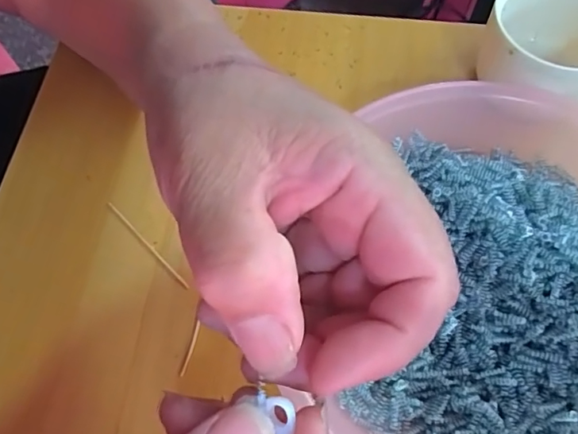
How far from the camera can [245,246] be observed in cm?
11.6

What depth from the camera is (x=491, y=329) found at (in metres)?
0.20

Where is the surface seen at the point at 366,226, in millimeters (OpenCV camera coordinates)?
(20, 3, 127)

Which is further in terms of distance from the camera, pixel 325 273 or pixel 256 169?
pixel 325 273

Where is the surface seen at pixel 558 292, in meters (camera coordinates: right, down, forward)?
(0.106, 0.029, 0.196)

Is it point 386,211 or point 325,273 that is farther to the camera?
point 325,273

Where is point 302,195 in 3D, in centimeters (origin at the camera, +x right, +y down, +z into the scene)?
(0.3, -0.6, 13.2)

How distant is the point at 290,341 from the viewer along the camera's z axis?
0.12 meters

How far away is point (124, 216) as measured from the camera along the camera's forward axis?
25.3cm

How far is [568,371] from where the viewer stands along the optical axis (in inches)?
7.51

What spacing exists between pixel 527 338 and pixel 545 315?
0.036 ft

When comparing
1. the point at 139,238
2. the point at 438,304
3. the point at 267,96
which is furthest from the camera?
the point at 139,238

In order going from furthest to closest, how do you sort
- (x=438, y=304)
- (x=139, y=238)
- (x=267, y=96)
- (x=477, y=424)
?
(x=139, y=238)
(x=477, y=424)
(x=267, y=96)
(x=438, y=304)

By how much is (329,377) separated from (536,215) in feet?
0.44

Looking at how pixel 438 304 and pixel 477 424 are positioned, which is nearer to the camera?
pixel 438 304

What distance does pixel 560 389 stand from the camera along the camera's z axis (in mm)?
191

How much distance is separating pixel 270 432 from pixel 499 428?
0.365 ft

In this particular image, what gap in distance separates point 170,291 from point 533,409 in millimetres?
162

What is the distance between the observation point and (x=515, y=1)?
0.859 ft

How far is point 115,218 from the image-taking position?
254mm

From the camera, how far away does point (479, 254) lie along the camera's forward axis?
0.683 feet

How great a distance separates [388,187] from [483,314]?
109 millimetres

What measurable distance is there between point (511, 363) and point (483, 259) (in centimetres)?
4.2
